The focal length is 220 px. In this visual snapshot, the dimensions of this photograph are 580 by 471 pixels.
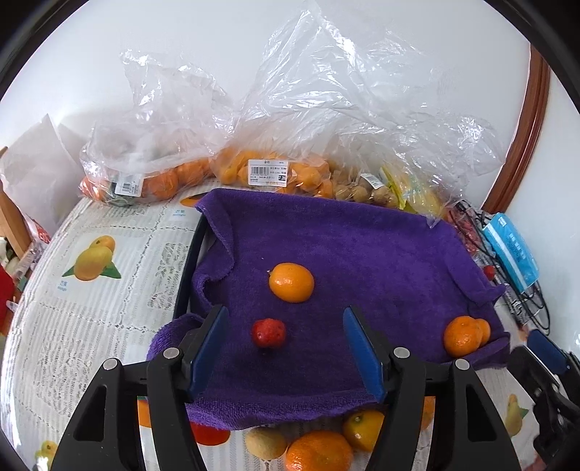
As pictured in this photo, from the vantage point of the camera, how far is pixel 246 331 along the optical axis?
16.0 centimetres

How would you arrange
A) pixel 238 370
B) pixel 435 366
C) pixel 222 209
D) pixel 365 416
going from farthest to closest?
1. pixel 222 209
2. pixel 238 370
3. pixel 365 416
4. pixel 435 366

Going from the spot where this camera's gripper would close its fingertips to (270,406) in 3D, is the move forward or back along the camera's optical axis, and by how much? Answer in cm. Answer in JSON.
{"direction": "back", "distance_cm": 3.2}

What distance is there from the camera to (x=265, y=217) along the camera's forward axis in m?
0.242

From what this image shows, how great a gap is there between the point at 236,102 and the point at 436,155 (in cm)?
20.8

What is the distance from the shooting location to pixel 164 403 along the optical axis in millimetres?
47

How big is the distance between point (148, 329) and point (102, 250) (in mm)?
121

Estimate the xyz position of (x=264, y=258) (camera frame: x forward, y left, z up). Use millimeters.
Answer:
(215, 21, -6)

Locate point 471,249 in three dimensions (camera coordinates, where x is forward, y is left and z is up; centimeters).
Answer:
(28.0, -31.2, 0.3)

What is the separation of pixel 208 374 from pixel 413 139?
0.280 metres

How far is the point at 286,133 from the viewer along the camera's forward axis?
9.34 inches

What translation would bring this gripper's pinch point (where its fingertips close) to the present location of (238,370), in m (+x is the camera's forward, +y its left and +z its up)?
(0.007, 0.033, -0.048)

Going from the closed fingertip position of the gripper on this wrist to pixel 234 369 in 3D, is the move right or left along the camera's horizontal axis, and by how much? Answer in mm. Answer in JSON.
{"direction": "left", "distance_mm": 36}

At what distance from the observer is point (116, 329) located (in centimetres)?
13.8

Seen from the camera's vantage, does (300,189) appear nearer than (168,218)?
No

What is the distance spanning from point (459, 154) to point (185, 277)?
252 mm

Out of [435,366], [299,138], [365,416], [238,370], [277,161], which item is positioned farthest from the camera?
[277,161]

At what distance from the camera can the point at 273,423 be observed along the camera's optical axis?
11.7 centimetres

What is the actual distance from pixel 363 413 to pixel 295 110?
0.704ft

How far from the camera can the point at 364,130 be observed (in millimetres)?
225

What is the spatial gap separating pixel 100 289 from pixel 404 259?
0.338 meters

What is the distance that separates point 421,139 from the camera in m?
0.188

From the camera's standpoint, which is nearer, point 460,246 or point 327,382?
point 327,382

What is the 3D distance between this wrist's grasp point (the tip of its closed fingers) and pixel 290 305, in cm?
5.3

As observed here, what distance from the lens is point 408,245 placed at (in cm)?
26.9

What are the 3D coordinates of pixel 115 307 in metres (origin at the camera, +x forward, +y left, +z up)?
(0.150, 0.152, -0.050)

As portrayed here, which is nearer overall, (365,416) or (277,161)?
(365,416)
